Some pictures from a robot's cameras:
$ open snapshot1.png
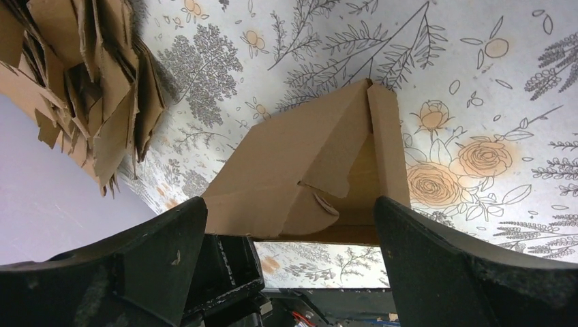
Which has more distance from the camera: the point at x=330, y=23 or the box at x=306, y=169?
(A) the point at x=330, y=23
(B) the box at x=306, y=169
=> A
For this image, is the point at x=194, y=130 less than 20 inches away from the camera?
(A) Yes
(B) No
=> A
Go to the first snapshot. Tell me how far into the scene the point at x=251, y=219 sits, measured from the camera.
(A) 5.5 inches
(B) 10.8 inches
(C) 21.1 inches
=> A
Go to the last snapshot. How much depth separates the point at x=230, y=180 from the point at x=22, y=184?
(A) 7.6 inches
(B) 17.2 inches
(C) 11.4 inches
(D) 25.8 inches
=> B
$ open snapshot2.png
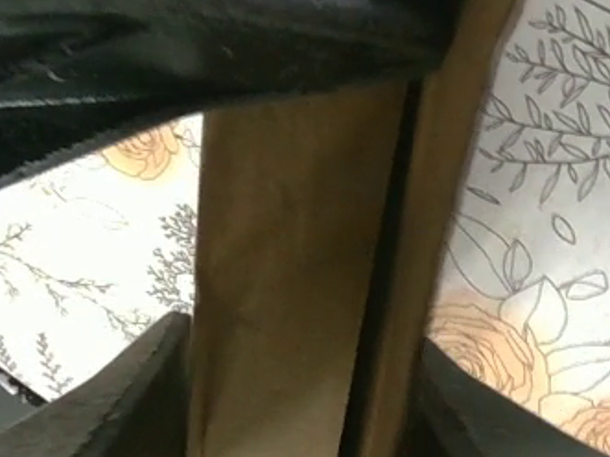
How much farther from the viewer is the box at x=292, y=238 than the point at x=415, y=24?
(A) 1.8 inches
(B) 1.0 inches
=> B
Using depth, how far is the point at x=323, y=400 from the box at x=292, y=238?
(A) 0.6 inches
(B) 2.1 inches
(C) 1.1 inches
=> C
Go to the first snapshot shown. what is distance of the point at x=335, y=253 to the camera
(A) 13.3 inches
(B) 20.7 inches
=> A
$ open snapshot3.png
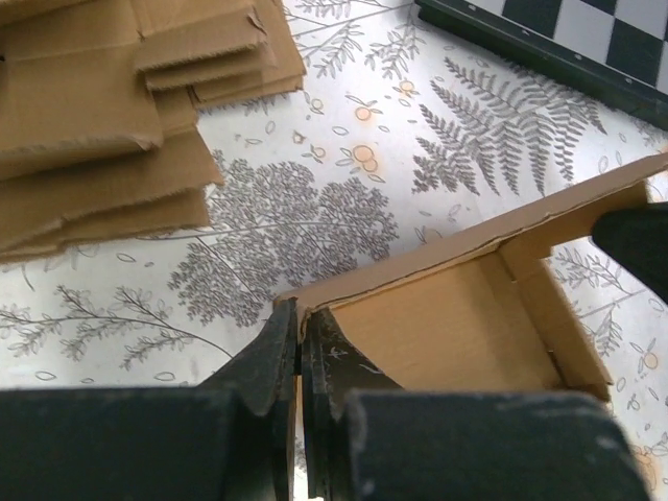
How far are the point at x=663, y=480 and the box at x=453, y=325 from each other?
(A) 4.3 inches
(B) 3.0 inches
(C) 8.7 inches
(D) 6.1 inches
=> D
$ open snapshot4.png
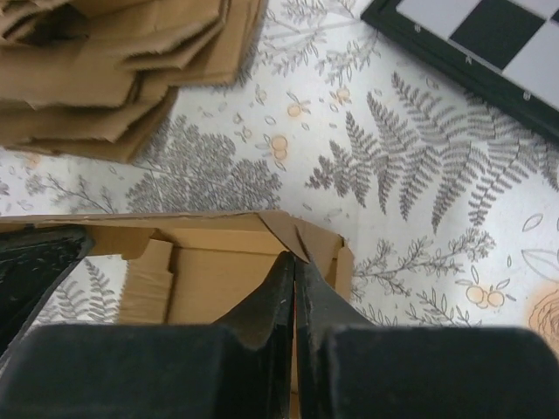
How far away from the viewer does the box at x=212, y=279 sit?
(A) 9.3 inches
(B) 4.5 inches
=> A
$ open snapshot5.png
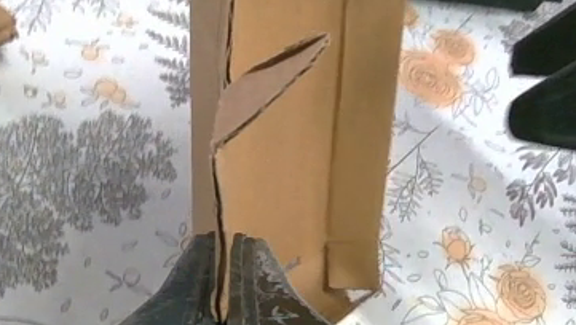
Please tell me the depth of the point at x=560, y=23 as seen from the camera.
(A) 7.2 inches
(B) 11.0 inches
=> B
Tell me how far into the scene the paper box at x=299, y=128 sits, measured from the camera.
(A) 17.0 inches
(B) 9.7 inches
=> B
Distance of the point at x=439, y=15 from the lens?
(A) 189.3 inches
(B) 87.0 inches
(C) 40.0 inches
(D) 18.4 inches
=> D
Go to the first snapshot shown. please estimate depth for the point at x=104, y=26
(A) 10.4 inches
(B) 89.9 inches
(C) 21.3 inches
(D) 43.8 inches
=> A
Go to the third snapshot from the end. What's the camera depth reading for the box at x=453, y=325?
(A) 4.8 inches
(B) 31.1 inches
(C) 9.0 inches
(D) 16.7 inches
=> C
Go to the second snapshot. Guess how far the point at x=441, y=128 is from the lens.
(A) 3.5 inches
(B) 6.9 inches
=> A
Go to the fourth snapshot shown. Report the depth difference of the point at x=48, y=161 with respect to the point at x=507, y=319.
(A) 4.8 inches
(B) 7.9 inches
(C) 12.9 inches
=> A
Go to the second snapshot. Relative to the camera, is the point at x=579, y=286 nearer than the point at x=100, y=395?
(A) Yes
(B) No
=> B
